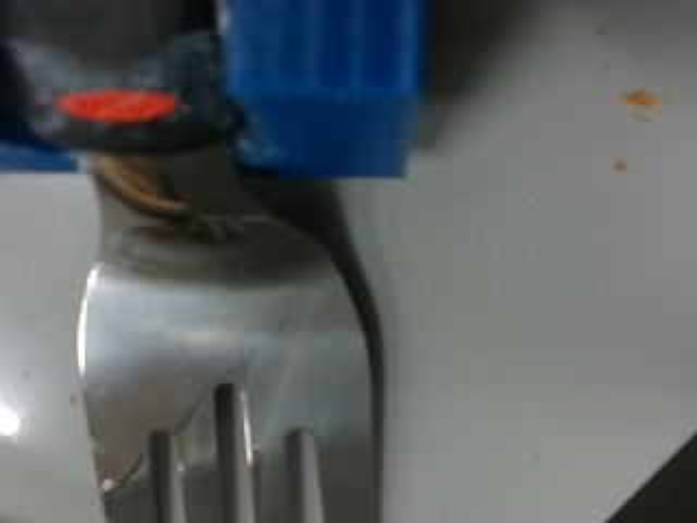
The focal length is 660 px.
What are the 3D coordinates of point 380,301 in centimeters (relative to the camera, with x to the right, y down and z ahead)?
(0.3, 0.6, 9.7)

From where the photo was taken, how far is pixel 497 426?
103 millimetres

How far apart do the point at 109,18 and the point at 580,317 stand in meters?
0.074

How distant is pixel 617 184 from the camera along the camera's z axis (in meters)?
0.091

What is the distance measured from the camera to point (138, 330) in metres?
0.094

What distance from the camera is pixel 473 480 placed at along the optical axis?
0.349ft

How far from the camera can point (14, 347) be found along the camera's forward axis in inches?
3.96

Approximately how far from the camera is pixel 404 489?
107mm

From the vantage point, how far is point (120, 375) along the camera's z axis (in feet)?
0.318

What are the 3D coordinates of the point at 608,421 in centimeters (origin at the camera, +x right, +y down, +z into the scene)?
(3.8, 2.5, 10.3)

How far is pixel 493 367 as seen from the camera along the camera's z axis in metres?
0.100

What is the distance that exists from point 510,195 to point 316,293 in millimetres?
30

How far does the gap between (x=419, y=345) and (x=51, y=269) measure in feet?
0.179

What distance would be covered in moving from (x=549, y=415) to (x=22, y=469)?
0.083 meters

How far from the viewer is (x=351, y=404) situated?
9.8cm

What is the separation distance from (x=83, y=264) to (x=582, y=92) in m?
0.073

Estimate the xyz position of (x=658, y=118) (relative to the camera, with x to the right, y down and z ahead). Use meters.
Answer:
(0.040, -0.018, 0.089)
